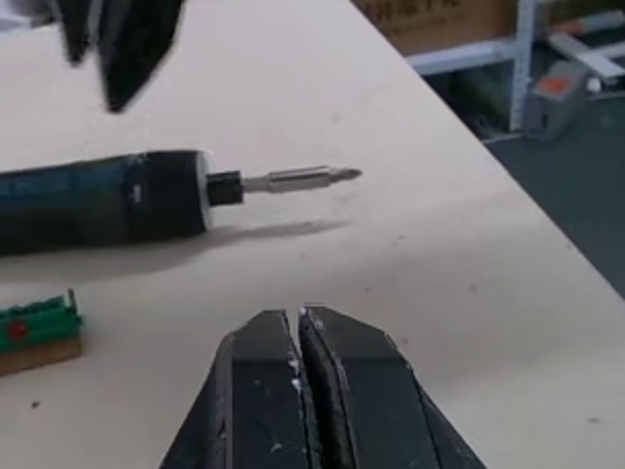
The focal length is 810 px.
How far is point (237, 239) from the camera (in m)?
0.34
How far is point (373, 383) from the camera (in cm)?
7.5
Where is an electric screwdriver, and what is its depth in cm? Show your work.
Position in the image: (155, 194)
Endpoints: (88, 161), (98, 245)
Size in pixels = √((98 - 88)² + (245 - 161)²) = 85 px
Actual size ≈ 3.6 cm
Distance = focal length × actual size / size in pixels = 810 × 3.6 / 85 = 34.3 cm
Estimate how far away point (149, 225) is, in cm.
33.6
